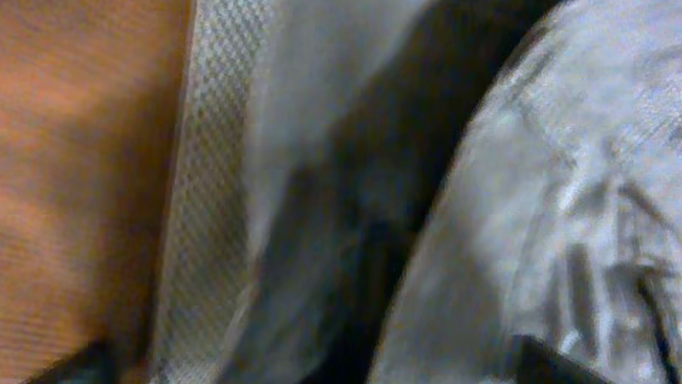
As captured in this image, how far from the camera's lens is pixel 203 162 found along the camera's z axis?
0.092 m

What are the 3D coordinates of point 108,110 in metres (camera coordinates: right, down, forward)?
(-0.042, -0.015, 0.081)

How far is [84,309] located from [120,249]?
0.014 m

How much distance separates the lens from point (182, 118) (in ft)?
0.291

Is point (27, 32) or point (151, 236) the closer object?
point (27, 32)

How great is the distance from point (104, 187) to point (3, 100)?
0.071 ft

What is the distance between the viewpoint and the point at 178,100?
0.088 m

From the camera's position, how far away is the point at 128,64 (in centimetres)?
8.1

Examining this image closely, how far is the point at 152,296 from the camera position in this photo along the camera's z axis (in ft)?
0.317

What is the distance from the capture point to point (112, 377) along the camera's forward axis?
90 mm

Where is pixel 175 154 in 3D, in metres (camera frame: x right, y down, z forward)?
(-0.033, -0.007, 0.090)

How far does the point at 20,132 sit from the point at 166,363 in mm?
55

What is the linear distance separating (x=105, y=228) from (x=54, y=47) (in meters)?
0.034

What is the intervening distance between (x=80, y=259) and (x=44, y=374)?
0.022 meters

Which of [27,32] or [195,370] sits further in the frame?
[195,370]

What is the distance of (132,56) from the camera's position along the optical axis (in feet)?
0.265

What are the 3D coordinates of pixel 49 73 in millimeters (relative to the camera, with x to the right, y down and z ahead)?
(-49, -20, 75)

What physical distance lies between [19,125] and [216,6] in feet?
0.133

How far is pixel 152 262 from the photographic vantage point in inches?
3.72

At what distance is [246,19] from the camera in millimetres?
88
